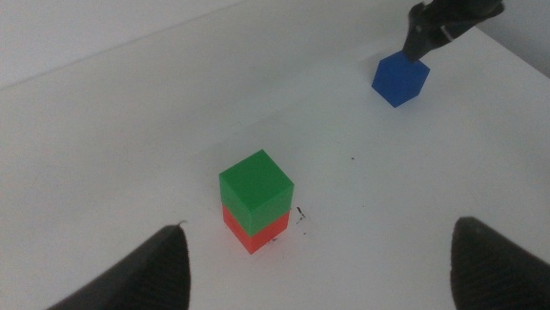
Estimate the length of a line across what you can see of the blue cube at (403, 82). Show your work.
Physical size ≈ 6.6 cm
Endpoints: (378, 69), (419, 90)
Size in the image = √((419 − 378)² + (90 − 69)²) = 46 px
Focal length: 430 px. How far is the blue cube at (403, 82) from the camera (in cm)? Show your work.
Depth = focal length × physical size / size in the image = 430 × 6.6 / 46 = 61.7 cm
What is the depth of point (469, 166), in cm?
57.5
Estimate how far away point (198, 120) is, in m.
0.580
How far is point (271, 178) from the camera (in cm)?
41.0
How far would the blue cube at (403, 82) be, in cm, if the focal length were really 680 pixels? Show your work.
Depth = focal length × physical size / size in the image = 680 × 6.6 / 46 = 97.6 cm
